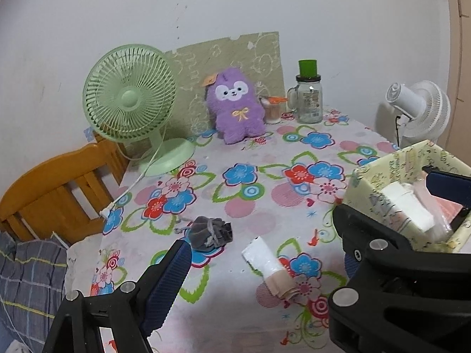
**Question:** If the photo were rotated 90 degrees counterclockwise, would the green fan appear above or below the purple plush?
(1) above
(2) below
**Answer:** (2) below

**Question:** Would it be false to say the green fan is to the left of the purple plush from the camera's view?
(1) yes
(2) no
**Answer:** (2) no

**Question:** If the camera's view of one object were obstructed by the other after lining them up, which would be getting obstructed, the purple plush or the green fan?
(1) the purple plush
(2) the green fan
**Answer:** (1) the purple plush

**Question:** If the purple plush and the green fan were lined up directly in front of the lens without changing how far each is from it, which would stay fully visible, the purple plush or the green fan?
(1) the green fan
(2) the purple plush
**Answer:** (1) the green fan

